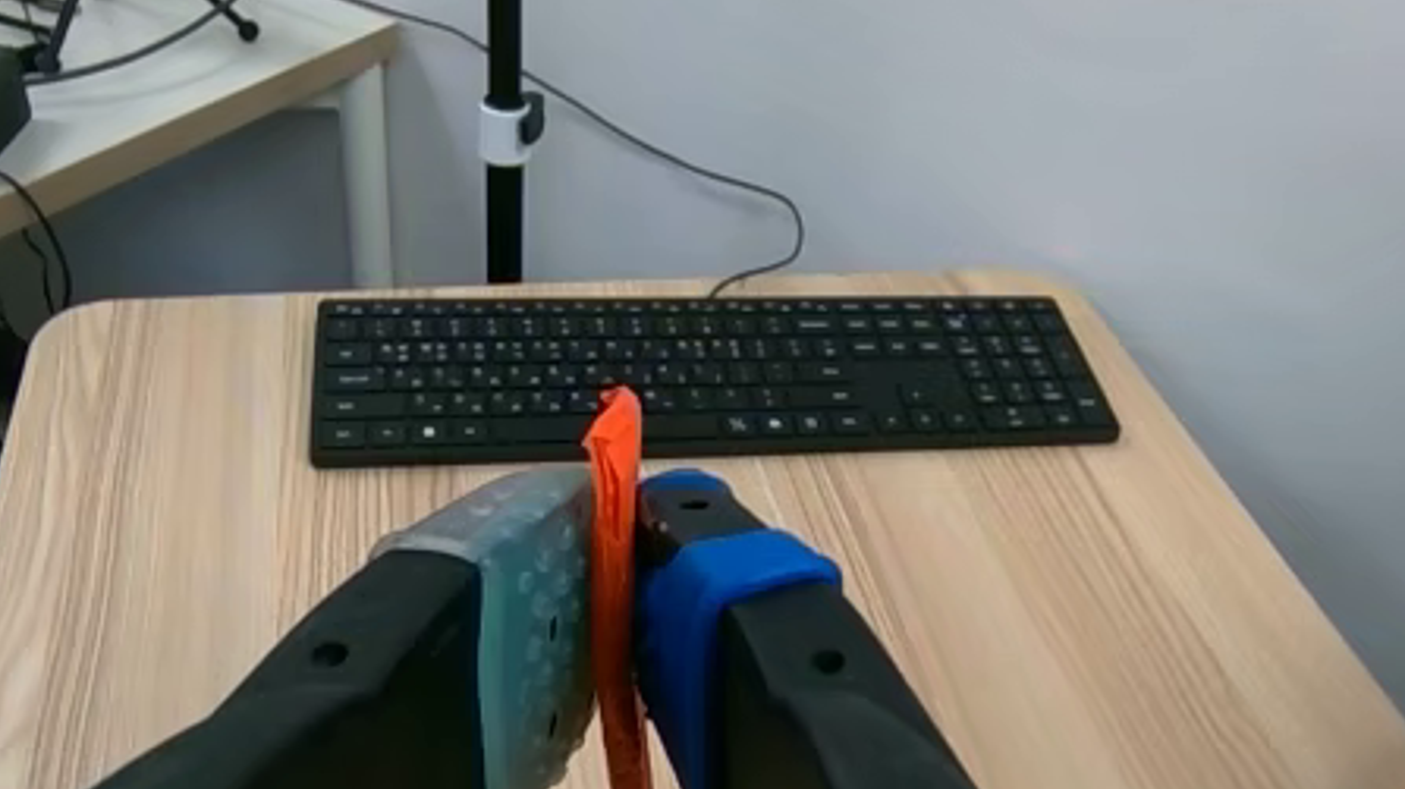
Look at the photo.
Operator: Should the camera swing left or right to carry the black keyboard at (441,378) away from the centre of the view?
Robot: Right
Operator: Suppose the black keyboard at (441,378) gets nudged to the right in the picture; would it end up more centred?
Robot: Yes
